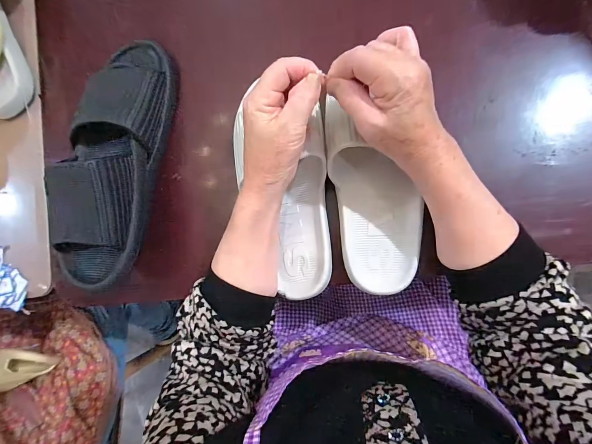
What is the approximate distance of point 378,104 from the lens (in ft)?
0.833

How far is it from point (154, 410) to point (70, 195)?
0.230 meters

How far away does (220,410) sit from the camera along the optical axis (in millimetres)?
263

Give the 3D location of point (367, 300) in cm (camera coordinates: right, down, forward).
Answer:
(13.2, 14.4, 56.5)

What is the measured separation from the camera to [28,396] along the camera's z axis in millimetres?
630

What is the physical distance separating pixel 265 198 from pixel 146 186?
176mm

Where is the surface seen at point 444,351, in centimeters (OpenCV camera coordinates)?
(23.5, 20.4, 48.4)

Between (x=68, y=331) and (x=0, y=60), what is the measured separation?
0.518m

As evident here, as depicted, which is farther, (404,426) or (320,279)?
(320,279)

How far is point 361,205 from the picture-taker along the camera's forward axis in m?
0.350

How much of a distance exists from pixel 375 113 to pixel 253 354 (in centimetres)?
26.8

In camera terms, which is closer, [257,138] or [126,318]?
[257,138]

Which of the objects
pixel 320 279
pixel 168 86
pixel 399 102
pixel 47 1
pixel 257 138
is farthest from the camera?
pixel 47 1

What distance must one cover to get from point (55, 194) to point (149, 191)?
0.094 m

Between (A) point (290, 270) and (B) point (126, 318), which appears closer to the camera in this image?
(A) point (290, 270)

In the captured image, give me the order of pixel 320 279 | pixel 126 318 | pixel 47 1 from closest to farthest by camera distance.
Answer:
1. pixel 320 279
2. pixel 47 1
3. pixel 126 318

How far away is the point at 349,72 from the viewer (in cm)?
25.2

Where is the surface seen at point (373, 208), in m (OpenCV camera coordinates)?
(0.088, -0.015, 0.349)

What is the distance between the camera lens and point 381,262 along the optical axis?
34.4 cm

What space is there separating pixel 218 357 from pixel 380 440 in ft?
0.535

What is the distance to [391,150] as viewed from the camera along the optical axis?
270mm

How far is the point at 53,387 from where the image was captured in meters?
0.627

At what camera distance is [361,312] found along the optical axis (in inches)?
21.91
